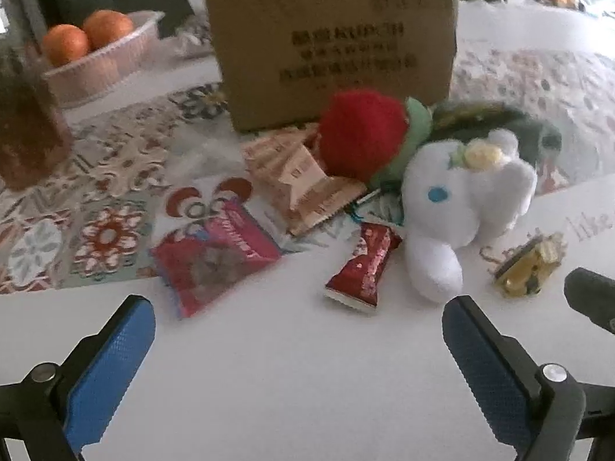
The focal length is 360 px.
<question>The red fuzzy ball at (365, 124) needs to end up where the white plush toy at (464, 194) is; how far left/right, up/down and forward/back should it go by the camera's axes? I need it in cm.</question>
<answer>Right: 5.5 cm / down: 5.1 cm / back: 4.5 cm</answer>
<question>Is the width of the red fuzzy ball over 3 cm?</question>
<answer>Yes</answer>
